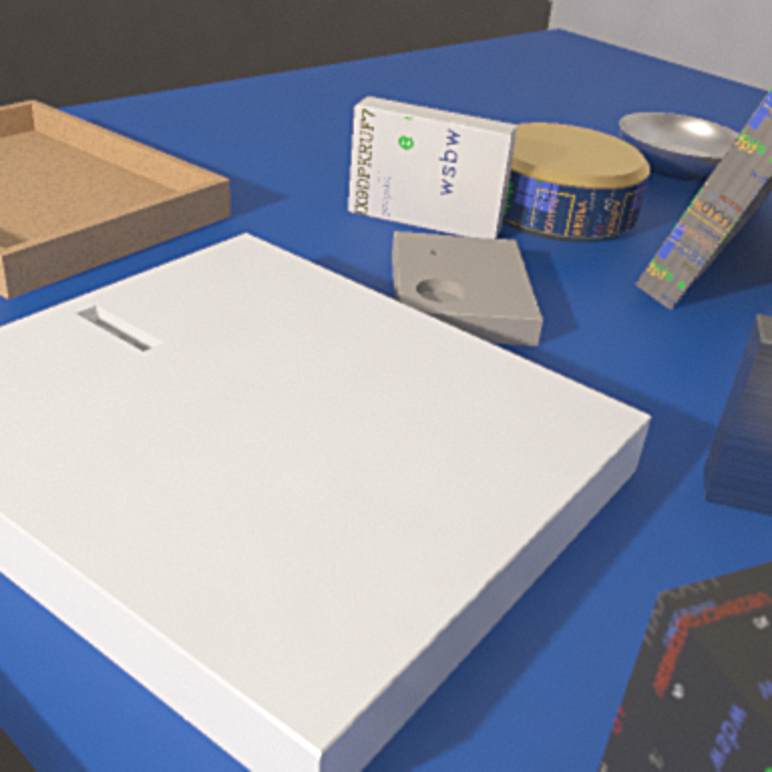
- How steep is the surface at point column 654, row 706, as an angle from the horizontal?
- 90 degrees.
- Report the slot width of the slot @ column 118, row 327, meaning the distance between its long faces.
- 8 mm.
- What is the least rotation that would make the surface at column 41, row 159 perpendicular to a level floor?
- 90 degrees.
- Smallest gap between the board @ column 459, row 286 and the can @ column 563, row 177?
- 35 mm.
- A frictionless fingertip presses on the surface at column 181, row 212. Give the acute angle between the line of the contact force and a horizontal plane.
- 0 degrees.
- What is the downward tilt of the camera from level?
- 34 degrees.
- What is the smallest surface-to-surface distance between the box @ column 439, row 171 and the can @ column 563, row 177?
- 4 mm.
